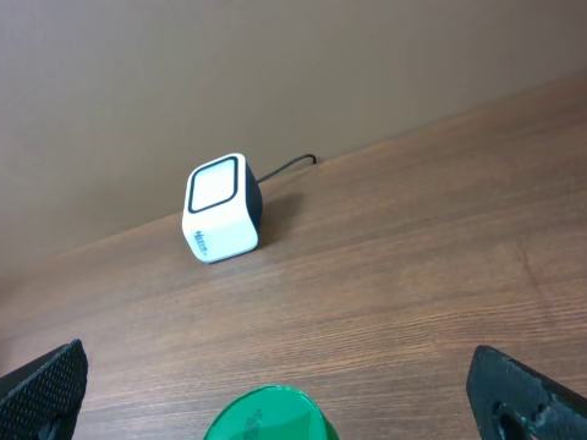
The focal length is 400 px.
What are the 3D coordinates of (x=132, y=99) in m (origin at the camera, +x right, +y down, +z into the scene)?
(-0.248, -0.186, 0.599)

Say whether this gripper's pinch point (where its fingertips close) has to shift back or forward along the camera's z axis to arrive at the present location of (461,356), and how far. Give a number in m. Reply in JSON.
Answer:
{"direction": "forward", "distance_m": 0.170}

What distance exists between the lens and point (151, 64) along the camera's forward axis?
567mm

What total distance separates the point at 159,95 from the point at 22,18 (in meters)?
0.216

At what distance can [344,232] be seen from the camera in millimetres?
439

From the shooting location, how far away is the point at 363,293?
1.143 feet

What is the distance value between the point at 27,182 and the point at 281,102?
49.8cm

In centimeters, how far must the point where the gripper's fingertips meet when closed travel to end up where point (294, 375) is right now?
22.9

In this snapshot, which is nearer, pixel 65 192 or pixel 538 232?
pixel 538 232

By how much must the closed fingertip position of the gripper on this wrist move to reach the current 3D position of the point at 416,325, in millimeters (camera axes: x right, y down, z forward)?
(95, 44, 204)

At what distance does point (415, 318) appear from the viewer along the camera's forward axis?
1.001 feet

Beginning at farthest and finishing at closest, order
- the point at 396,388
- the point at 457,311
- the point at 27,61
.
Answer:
the point at 27,61
the point at 457,311
the point at 396,388

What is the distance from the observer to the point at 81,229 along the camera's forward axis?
0.752 metres

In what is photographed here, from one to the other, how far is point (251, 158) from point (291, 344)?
37.0 cm

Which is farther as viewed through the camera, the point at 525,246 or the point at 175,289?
the point at 175,289

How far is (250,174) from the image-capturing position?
0.516 meters

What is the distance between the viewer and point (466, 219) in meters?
0.374

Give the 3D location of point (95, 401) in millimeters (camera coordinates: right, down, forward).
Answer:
(-190, 175, 373)

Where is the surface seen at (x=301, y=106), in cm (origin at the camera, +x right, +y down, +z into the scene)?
(1.1, -16.6, 58.3)

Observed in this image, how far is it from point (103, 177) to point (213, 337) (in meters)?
0.440

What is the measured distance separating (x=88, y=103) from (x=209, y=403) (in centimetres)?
51.2

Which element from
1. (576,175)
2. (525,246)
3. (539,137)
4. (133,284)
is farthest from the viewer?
(133,284)

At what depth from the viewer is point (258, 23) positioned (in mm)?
527

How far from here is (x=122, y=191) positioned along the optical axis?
694 mm

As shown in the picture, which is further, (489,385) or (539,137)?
(539,137)

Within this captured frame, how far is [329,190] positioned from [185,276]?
0.722 ft

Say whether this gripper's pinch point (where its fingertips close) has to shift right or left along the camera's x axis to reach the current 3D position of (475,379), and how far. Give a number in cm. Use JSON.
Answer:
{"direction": "right", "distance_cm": 4.7}
